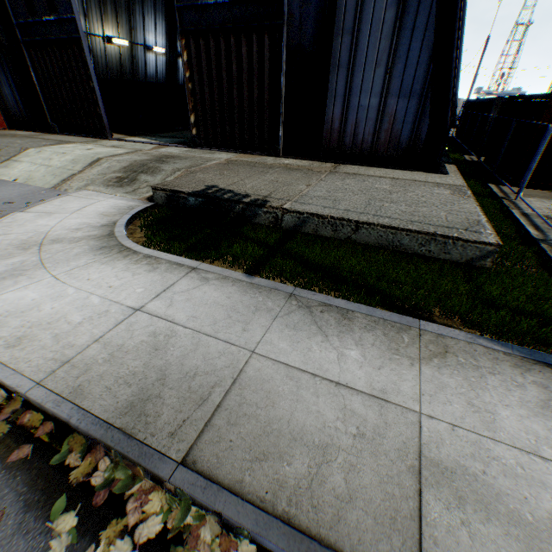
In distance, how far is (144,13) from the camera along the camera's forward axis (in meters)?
24.9

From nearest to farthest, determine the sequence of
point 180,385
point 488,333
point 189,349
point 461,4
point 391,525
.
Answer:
point 391,525 < point 180,385 < point 189,349 < point 488,333 < point 461,4

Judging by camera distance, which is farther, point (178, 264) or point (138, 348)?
point (178, 264)

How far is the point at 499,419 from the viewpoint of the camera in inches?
107

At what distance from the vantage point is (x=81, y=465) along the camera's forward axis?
8.07ft

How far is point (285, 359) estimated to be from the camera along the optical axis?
3.29 m

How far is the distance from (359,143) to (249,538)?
11.7m

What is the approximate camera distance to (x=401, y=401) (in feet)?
9.40

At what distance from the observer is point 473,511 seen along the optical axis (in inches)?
82.8

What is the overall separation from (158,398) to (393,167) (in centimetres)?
1084

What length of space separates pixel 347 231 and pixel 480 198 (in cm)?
618

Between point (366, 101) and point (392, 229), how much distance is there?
692 centimetres

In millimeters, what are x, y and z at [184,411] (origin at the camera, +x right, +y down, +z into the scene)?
(-904, 1336, 2715)

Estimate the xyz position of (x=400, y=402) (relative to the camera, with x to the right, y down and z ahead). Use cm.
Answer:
(129, 131, 286)

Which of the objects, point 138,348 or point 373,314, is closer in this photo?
point 138,348

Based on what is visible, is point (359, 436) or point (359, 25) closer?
point (359, 436)

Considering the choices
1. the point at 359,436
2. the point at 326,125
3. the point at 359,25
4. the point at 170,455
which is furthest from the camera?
the point at 326,125

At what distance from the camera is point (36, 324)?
368cm

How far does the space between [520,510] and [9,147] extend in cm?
1920

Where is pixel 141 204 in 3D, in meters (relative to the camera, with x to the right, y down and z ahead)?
(-3.82, -2.02, 7.82)

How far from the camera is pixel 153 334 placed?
11.8ft

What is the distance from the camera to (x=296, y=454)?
2416 millimetres

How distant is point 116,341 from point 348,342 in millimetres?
2928
